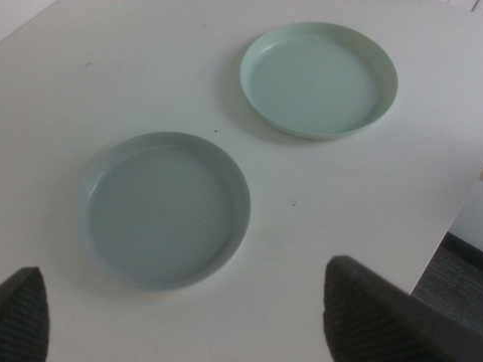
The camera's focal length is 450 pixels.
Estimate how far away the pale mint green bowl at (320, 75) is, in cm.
54.8
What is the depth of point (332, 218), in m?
0.479
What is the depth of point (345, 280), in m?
0.104
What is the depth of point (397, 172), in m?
0.503
